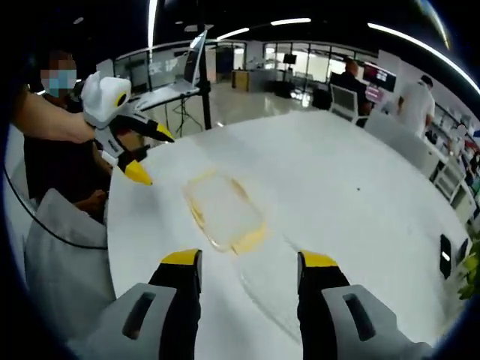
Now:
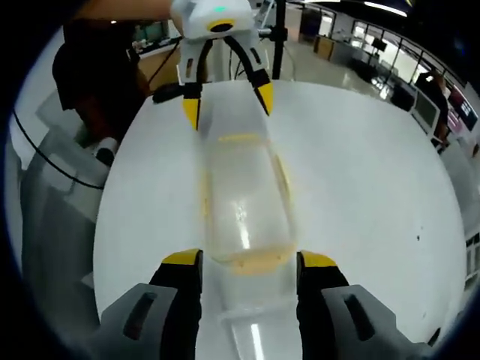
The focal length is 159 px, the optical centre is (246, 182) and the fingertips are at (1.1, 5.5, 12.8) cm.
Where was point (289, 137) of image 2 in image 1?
[236, 165]
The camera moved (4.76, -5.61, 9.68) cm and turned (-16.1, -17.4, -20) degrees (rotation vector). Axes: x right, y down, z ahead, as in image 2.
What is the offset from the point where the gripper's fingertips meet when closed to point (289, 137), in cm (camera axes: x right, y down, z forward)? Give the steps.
In image 1: (236, 165)
Lens distortion: too large to triangulate
Depth by eye ≈ 26.1 cm
Right of the camera ≈ 7.4 cm
Down from the camera ≈ -7.8 cm
Offset = (right, down, depth) - fingertips = (7.4, -7.8, 26.1) - (1.1, 5.5, 12.8) = (6.3, -13.3, 13.3) cm
Would closing now pinch that exact spot? no
